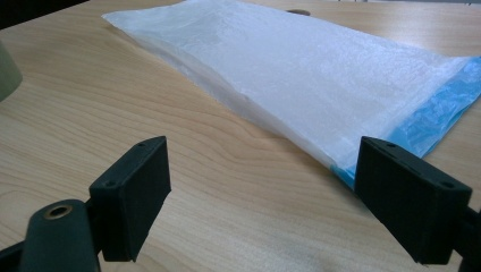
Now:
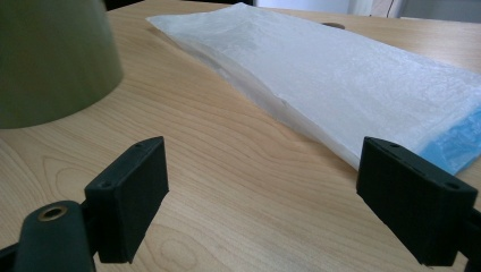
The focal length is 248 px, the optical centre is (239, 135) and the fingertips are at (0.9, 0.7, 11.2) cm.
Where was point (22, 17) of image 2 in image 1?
out of view
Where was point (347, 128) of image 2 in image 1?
[313, 120]
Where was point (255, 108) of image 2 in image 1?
[219, 105]
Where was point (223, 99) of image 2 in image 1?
[185, 98]
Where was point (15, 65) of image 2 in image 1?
out of view
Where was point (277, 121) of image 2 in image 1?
[241, 118]
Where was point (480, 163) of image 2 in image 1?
[443, 146]
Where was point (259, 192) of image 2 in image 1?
[222, 198]
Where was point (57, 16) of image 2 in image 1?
out of view
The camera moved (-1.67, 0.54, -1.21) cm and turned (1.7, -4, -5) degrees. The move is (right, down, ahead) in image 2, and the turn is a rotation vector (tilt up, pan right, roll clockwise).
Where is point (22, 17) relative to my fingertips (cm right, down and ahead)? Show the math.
Match in image 1: out of view, so can't triangulate
Depth ~ 20.2 cm
Right of the camera ~ -17.9 cm
Down from the camera ~ -9.7 cm
Offset = (right, down, depth) - fingertips = (-17.9, -9.7, 20.2) - (0.9, 0.7, 11.2) = (-18.8, -10.4, 9.0) cm
Between the fingers? no
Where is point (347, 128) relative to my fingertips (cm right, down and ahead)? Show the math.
Match in image 1: (313, 120)
Lens distortion: small
With the camera's turn undone = (313, 120) rotated by (-1.7, 4, 5) degrees = (333, 135)
Parallax in x = 333 - 347 = -14 px
Pixels from centre = 333 - 239 = 94 px
Depth = (focal length * move right - pixels from centre * move ahead) / parallax = (248 * (-1.67) - 94 * (-1.21)) / (-14) = (-414.16 - (-113.74)) / (-14) = -300.42 / (-14) = 21.5 cm
Right of the camera = (x - centre x) * depth / focal length = (347 - 239) * 21.5 / 248 = 9.4 cm
Down from the camera = (y - centre y) * depth / focal length = (128 - 135) * 21.5 / 248 = -0.6 cm
Offset = (right, down, depth) - fingertips = (9.4, -0.6, 21.5) - (0.9, 0.7, 11.2) = (8.5, -1.3, 10.3) cm
Between the fingers? no
